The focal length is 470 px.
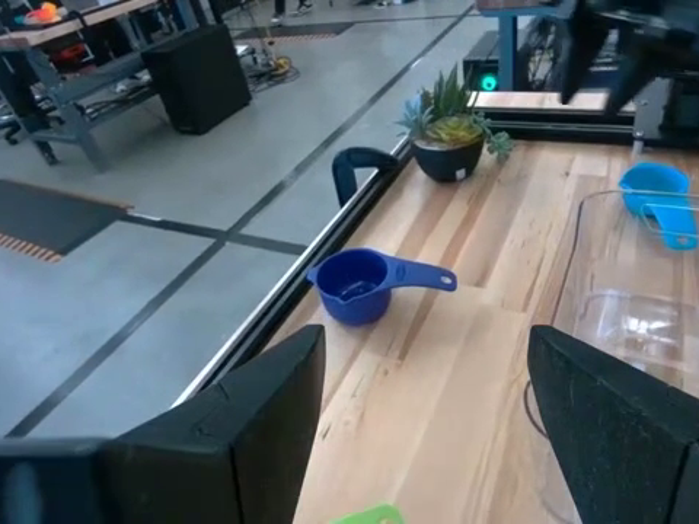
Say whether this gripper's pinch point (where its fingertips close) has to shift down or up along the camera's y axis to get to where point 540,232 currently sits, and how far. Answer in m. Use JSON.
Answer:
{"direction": "up", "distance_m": 0.054}

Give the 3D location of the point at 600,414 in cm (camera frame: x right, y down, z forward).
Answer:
(4.1, 2.5, 7.4)

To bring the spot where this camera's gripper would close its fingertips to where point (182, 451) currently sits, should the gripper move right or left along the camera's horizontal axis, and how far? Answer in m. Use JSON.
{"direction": "left", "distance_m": 0.036}

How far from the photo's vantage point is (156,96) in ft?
13.776

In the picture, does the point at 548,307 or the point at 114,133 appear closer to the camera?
the point at 548,307

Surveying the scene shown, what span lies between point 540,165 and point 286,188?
7.003 ft

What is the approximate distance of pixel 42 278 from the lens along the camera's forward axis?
95.75 inches

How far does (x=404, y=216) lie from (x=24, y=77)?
3.865 meters

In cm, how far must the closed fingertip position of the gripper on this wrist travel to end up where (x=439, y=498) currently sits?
26.7

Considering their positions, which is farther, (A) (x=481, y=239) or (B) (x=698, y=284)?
(A) (x=481, y=239)

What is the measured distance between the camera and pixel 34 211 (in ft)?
10.056

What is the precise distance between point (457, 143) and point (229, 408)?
0.584 metres

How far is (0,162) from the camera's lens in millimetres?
3905

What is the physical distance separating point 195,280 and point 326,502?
1.923 metres

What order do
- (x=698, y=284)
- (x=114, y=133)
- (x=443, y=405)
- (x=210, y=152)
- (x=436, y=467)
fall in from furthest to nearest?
1. (x=114, y=133)
2. (x=210, y=152)
3. (x=698, y=284)
4. (x=443, y=405)
5. (x=436, y=467)

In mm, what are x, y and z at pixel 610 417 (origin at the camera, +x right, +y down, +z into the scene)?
(42, 25, 71)

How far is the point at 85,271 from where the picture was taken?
2.400 meters

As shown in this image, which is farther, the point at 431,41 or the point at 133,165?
the point at 431,41

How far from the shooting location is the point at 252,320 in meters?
0.487

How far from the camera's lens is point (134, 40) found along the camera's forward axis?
356.3cm

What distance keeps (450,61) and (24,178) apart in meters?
3.332

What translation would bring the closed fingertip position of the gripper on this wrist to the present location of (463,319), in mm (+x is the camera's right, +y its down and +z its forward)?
(92, 36, 342)

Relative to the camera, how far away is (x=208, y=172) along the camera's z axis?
3.034 metres

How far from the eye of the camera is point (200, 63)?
3404 millimetres

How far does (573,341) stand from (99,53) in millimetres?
4023

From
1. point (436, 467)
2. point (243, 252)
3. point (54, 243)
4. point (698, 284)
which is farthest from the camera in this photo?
point (54, 243)

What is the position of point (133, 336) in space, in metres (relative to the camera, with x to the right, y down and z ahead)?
(-0.845, 0.296, 1.927)
